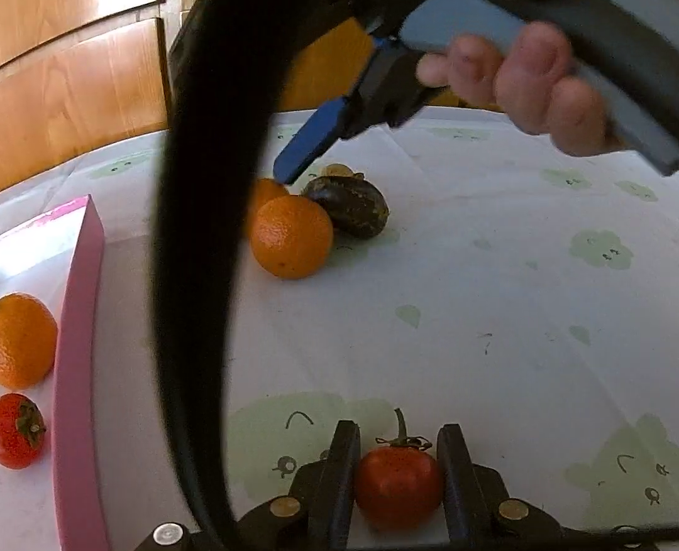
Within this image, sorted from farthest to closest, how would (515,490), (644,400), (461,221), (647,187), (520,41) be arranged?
(647,187) → (461,221) → (644,400) → (515,490) → (520,41)

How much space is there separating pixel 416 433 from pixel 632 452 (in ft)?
0.293

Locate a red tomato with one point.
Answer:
(398, 489)

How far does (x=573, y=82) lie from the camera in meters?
0.070

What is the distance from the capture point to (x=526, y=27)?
7.1 centimetres

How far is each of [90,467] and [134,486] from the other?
18mm

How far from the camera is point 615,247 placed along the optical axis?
0.737 feet

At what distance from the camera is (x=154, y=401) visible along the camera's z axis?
0.131 metres

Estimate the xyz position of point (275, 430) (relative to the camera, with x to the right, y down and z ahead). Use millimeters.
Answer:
(-23, 52, 124)

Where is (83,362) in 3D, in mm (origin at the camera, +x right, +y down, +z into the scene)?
(-106, 30, 130)

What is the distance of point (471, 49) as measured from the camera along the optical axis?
0.085 meters

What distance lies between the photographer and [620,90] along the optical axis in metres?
0.062

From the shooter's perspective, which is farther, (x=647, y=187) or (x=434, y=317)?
(x=647, y=187)

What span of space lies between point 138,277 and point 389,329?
5.39 inches

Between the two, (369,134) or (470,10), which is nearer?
(470,10)

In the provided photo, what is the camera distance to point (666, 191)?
1.118ft

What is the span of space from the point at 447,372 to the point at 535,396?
0.122 ft

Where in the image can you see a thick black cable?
[191,272]

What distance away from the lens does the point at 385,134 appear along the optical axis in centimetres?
35.9

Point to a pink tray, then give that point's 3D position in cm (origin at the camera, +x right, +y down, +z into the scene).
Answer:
(78, 372), at (-10.2, 3.2, 12.0)
